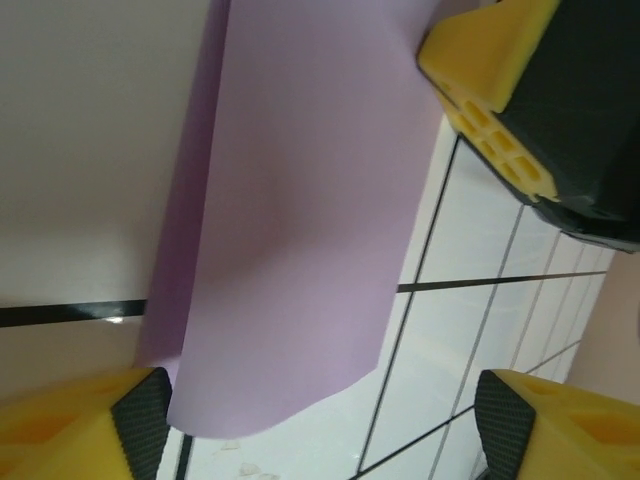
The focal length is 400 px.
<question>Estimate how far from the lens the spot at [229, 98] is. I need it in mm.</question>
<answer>91 mm</answer>
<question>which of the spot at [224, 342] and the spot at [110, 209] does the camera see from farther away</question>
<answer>the spot at [224, 342]</answer>
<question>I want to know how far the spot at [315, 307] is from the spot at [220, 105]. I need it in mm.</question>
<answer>72 mm</answer>
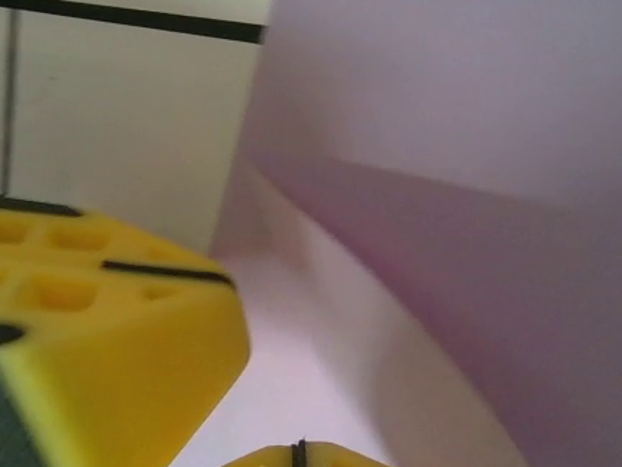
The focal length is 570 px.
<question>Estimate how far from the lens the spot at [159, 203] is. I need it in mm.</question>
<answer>145 mm</answer>
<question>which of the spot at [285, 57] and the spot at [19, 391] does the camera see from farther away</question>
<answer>the spot at [285, 57]</answer>
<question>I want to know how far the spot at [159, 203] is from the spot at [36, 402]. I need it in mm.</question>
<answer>82 mm</answer>
